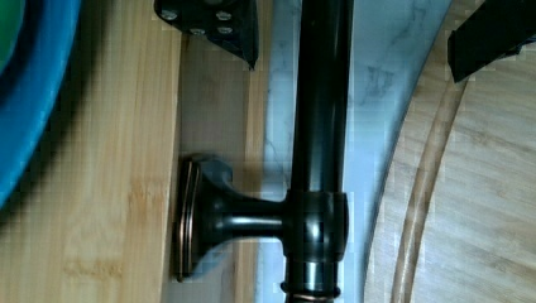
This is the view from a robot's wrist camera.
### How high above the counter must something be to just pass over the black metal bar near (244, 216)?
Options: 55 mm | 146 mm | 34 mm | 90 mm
90 mm

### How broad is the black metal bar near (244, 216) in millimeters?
15 mm

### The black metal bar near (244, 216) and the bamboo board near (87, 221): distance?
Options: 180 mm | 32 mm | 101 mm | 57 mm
57 mm

